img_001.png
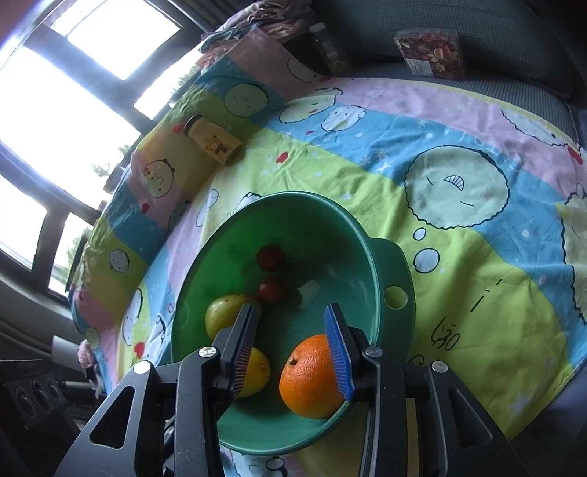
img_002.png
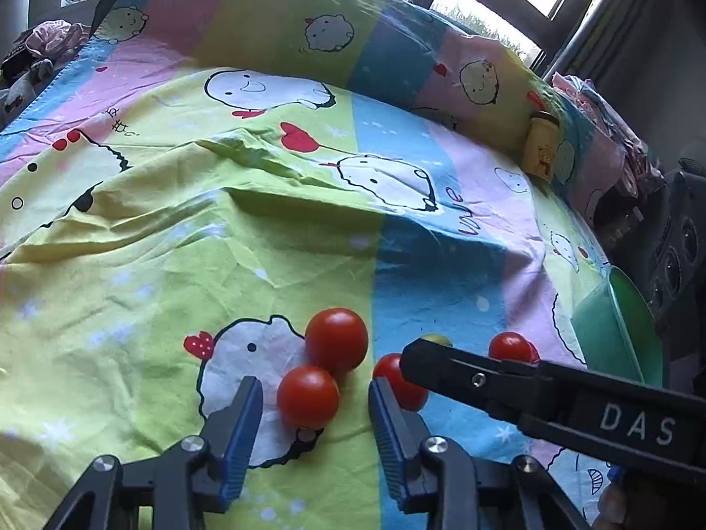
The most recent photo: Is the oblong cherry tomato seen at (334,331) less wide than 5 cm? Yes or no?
Yes
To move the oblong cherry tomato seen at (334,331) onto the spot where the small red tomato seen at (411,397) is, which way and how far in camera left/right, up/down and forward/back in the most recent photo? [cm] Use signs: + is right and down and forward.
(3.7, 3.2, -0.4)
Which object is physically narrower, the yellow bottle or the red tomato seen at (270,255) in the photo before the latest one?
red tomato
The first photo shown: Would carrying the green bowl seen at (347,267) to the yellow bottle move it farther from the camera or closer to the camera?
farther
